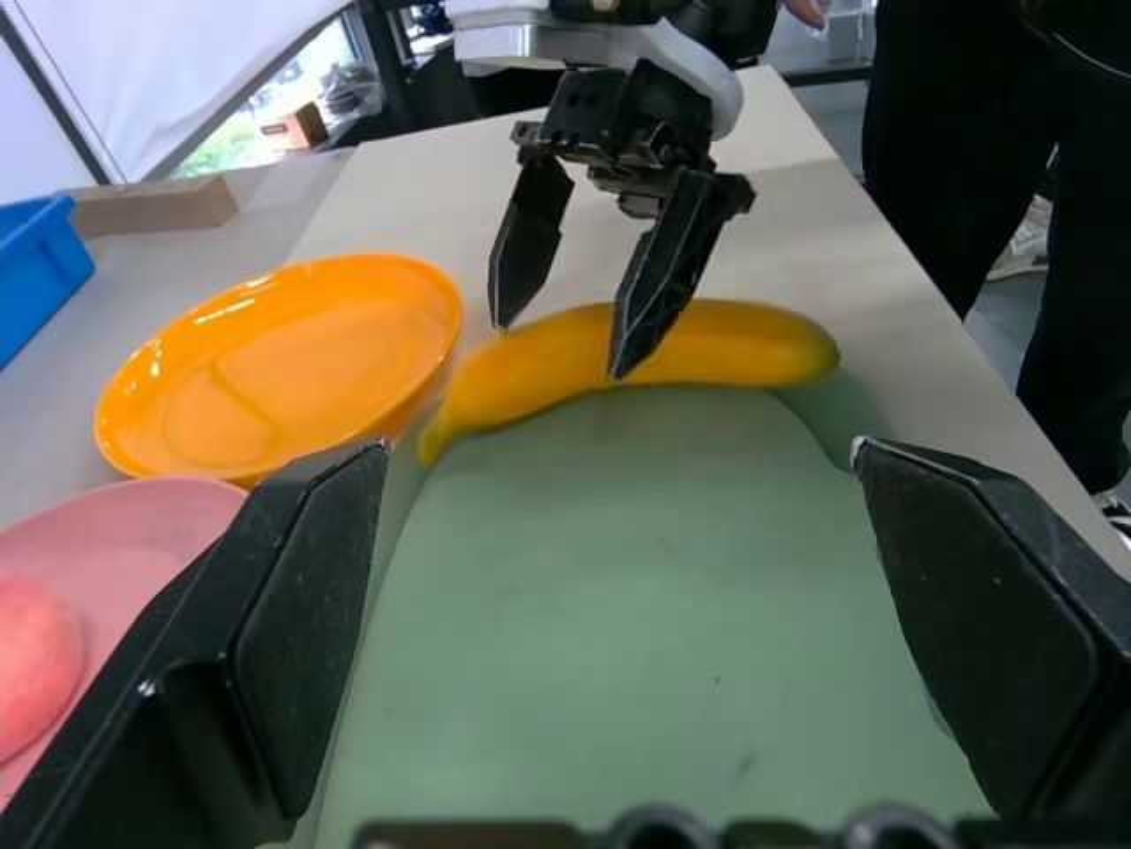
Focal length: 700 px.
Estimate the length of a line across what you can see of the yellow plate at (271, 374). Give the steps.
Actual size ≈ 18.8 cm
Endpoints: (96, 435), (461, 310)
Apparent size = sqrt((461 - 96)^2 + (435 - 310)^2) = 386 px
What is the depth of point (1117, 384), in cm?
81.3
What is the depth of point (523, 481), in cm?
28.4
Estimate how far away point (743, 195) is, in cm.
25.2
